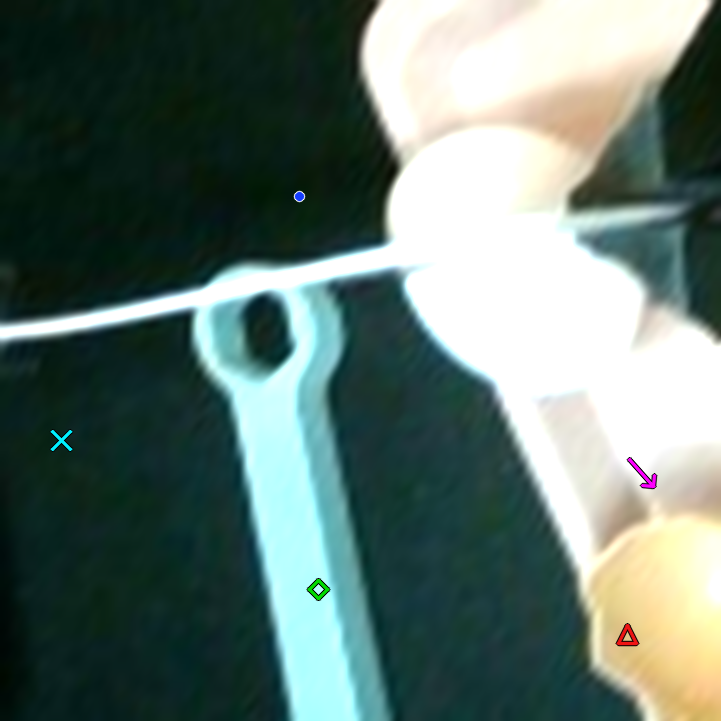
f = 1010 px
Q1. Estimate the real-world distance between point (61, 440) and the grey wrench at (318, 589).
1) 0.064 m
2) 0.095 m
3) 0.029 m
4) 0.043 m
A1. 2

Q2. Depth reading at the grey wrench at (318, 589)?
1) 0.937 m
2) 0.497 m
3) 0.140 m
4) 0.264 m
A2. 4

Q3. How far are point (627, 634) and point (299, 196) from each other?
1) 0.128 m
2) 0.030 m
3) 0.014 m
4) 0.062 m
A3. 1

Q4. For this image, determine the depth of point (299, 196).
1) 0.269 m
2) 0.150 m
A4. 1

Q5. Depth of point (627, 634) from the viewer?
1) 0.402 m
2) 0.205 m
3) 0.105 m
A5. 2

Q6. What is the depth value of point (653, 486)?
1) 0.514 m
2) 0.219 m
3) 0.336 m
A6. 2

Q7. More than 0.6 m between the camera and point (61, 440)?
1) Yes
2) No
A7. 2

